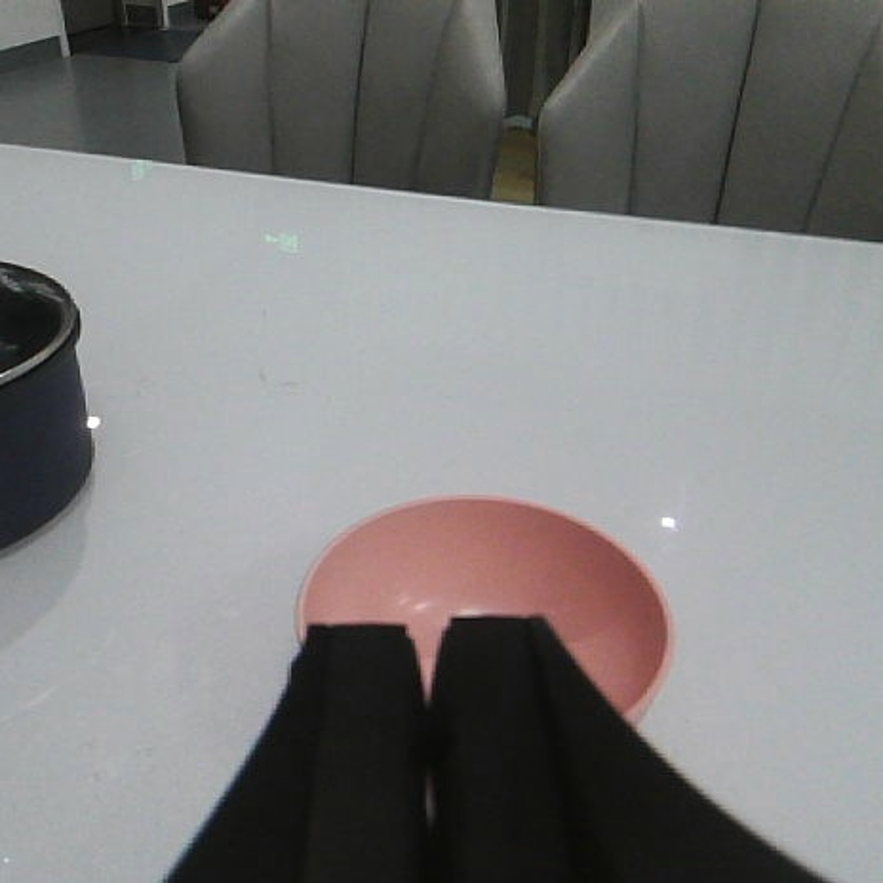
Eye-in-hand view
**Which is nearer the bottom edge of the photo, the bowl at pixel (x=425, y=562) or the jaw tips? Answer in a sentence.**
The jaw tips are closer to the bottom edge than the bowl at pixel (x=425, y=562).

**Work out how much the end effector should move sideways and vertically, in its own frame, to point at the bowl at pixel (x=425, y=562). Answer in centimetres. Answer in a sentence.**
Move 0.3cm to the right and 11.9cm down.

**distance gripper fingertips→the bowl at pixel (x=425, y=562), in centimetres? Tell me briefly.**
Approximately 28.0cm.

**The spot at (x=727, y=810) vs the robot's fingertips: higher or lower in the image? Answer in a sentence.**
In the image, the spot at (x=727, y=810) appears lower than the robot's fingertips.

